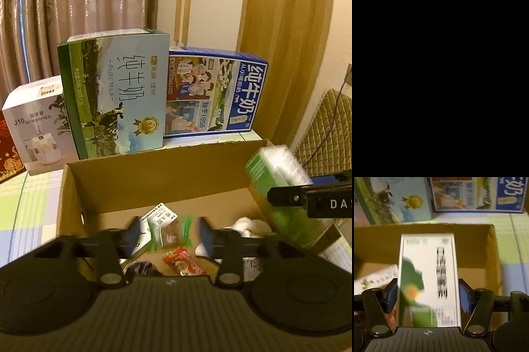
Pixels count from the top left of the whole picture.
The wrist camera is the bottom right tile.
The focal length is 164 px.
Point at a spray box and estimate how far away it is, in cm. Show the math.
Position in the image: (429, 279)
Edge pixels: (397, 281), (457, 280)
Span in pixels = sqrt((457 - 397)**2 + (281 - 280)**2) = 60 px
Physical span ~ 4.8 cm
Depth = focal length * physical span / span in pixels = 164 * 4.8 / 60 = 13.1 cm
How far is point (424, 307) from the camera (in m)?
0.114
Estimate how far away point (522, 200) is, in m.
0.406
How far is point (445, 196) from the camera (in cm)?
45.8
